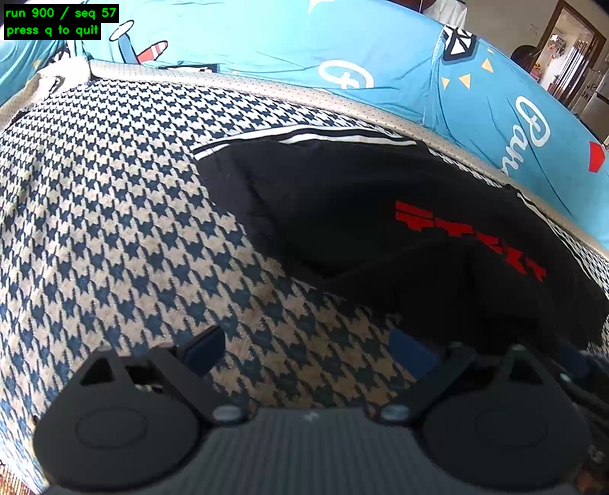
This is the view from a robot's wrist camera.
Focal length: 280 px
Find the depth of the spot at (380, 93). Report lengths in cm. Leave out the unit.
33.2
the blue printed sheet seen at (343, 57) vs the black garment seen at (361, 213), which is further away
blue printed sheet
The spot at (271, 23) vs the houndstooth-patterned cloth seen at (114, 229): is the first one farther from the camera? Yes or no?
Yes.
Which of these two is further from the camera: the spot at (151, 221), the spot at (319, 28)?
spot at (319, 28)
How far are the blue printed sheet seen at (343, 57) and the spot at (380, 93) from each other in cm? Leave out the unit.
7.3
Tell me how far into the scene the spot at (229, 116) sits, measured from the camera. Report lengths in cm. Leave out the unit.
29.1
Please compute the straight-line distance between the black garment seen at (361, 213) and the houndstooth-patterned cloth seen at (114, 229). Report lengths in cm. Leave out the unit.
21.3
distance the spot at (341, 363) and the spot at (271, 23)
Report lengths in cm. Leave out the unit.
42.2
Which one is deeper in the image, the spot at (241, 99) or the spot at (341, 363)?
spot at (241, 99)
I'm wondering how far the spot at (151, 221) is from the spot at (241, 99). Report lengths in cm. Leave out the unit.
21.2
